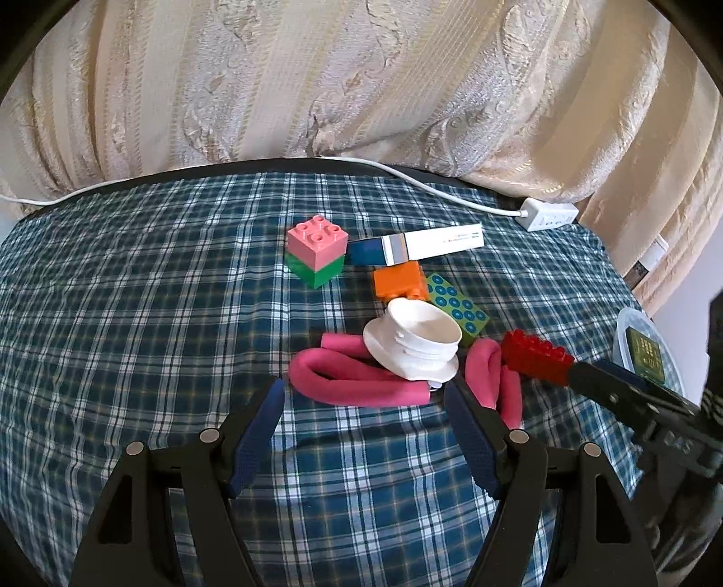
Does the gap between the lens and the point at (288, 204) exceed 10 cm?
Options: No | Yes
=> Yes
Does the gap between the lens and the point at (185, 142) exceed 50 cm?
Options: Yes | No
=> No
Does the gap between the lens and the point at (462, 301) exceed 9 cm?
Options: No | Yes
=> Yes
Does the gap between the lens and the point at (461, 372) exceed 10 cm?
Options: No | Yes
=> Yes
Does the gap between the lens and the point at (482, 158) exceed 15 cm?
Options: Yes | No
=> Yes
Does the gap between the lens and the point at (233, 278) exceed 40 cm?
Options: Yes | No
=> No
